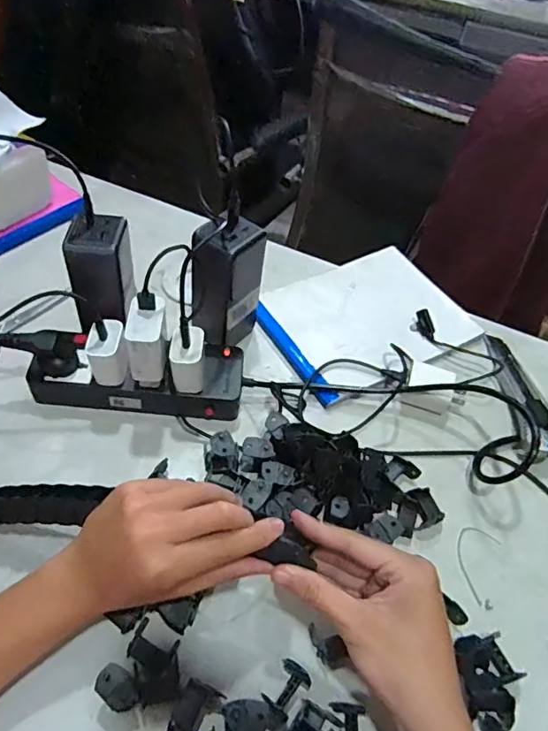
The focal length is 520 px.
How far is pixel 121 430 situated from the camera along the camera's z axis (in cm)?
48.2

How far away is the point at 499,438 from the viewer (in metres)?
0.530

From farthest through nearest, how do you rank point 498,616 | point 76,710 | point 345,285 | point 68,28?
1. point 68,28
2. point 345,285
3. point 498,616
4. point 76,710

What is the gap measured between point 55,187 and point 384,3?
3.782ft

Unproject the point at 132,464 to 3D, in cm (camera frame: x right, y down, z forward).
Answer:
(-13.1, 9.1, 45.7)

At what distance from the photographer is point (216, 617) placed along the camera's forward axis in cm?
38.5

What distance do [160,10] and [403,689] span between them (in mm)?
1057

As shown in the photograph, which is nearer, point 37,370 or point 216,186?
point 37,370

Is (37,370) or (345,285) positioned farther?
(345,285)

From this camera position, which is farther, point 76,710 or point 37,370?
point 37,370

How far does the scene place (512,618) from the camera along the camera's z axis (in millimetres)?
420

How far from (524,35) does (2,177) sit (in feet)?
4.374

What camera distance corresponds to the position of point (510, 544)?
46.1 cm

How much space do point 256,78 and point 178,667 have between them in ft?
3.443

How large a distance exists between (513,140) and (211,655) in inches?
27.14

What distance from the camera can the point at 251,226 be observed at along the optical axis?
1.594 feet

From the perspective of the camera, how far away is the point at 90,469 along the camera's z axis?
0.452 meters

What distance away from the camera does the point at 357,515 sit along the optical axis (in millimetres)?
415

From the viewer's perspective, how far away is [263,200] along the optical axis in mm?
1375

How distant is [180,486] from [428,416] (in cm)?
30.2

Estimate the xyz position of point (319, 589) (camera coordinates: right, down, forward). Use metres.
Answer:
(0.028, 0.142, 0.324)

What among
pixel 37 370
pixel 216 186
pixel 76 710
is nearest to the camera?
pixel 76 710

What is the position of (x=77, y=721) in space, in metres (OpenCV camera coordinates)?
(-0.134, 0.243, 0.328)
